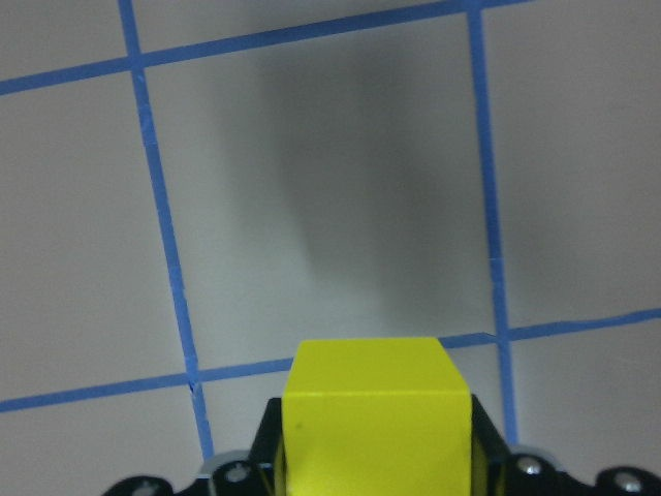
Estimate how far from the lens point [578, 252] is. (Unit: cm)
Roughly 32.1 centimetres
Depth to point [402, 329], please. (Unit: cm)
Roughly 33.4 centimetres
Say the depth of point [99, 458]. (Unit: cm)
Roughly 36.0 centimetres
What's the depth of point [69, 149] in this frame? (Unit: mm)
Roughly 319 millimetres
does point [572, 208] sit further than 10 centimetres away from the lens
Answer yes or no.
Yes
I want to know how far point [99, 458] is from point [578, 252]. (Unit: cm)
Roughly 37.4 centimetres
